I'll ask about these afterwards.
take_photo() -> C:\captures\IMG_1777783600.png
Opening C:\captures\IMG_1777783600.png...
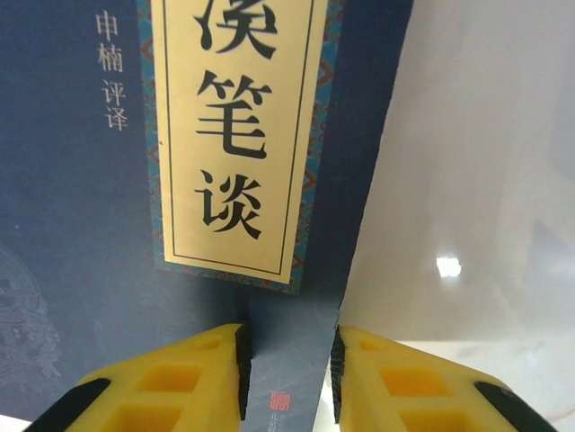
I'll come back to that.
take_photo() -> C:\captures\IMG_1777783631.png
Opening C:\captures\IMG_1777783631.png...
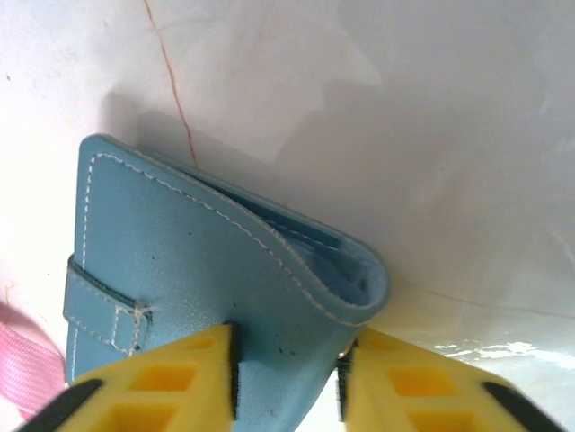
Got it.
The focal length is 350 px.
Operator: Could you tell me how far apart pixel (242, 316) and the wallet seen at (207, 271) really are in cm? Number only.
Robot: 1.3
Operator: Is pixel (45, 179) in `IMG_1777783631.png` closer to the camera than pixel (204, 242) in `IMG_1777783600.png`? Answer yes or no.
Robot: No
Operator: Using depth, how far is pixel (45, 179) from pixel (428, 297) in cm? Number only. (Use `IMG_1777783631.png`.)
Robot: 11.1
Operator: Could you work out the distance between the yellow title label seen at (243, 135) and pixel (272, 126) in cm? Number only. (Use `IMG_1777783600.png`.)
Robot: 0.6
